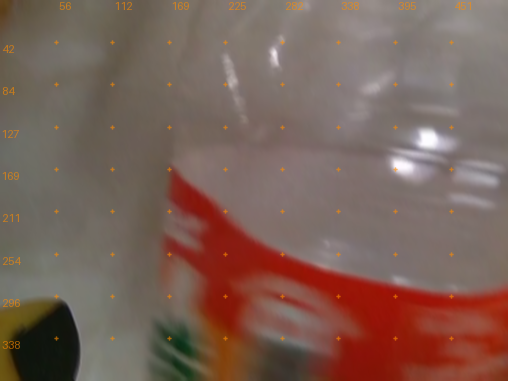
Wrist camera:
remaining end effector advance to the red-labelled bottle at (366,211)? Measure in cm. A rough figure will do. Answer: 2 cm
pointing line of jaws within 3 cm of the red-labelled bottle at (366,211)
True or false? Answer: true
